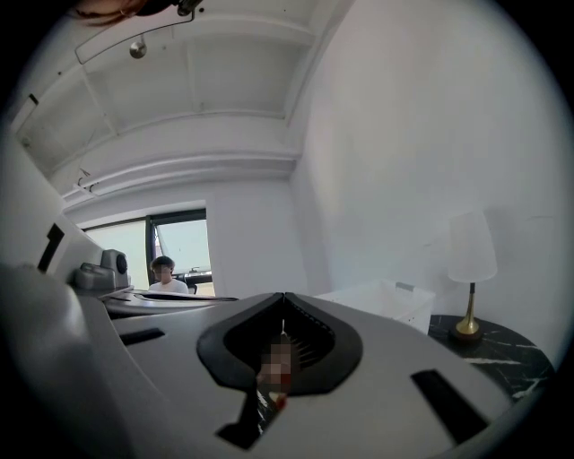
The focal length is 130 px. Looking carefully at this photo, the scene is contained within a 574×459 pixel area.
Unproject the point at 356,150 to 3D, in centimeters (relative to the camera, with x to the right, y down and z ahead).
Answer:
(39.0, -43.3, 65.6)

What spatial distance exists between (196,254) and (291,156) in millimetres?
1619

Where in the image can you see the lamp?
[471, 268]

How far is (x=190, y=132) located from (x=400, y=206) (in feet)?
7.518

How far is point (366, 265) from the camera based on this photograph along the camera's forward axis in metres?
0.709

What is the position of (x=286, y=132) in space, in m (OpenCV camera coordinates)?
(-0.011, -1.256, 1.581)

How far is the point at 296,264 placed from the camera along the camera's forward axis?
155.0 centimetres

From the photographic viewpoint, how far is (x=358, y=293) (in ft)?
1.429

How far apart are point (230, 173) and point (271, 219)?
69.2 centimetres

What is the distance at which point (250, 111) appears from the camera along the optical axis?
1.630m

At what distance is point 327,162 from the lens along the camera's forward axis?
921 millimetres

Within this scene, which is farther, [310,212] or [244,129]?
[244,129]

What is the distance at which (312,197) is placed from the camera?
47.90 inches

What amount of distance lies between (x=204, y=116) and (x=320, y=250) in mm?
2349

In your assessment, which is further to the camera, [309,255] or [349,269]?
[309,255]

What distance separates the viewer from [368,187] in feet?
2.098

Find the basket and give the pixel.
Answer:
(385, 300)

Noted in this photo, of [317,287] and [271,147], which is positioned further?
[317,287]

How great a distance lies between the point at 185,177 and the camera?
1220 millimetres
